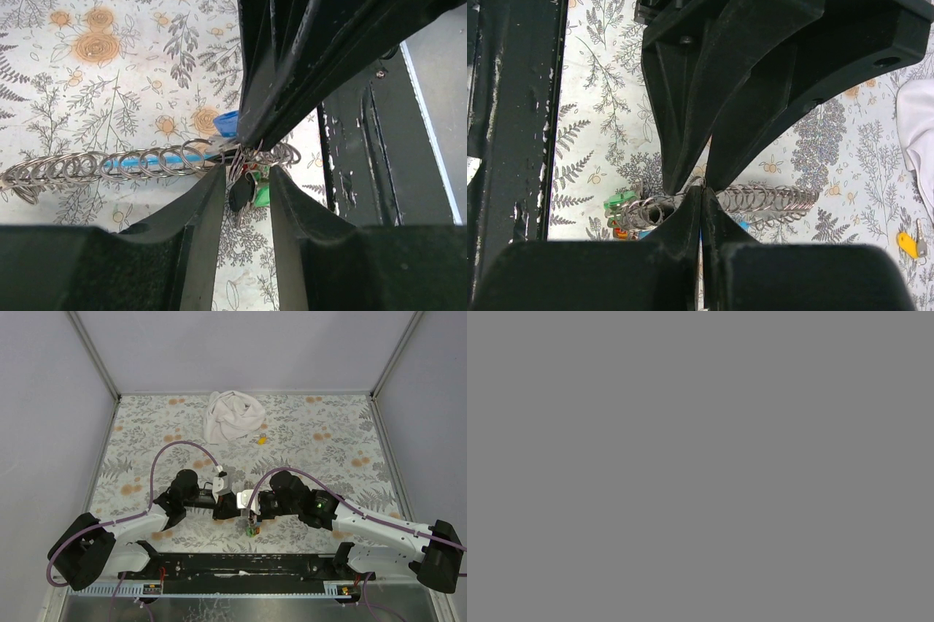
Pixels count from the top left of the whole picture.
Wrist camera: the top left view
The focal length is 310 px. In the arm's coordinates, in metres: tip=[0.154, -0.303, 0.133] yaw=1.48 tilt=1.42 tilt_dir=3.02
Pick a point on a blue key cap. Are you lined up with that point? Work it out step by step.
Blue key cap: pixel (228, 122)
Spot straight below the gripper: (245, 169)
Offset right in the picture ≈ -0.011 m
Offset up in the picture ≈ 0.016 m
Picture right, in the arm's axes = (cos(yaw), sin(yaw)) = (cos(1.48), sin(1.48)) = (0.091, 0.996)
Picture up, in the arm's axes = (-sin(yaw), cos(yaw)) = (-0.996, 0.091)
Move = offset right × picture right + offset up × picture up = -0.011 × (0.091, 0.996) + 0.016 × (-0.996, 0.091) = (-0.017, -0.009) m
Goal = tip + move = (0.154, -0.303) + (-0.017, -0.009) = (0.137, -0.312) m
Length of the move = √((-0.017)² + (-0.009)²) = 0.019 m
Lined up (within 0.02 m)? 0.019 < 0.02, so yes
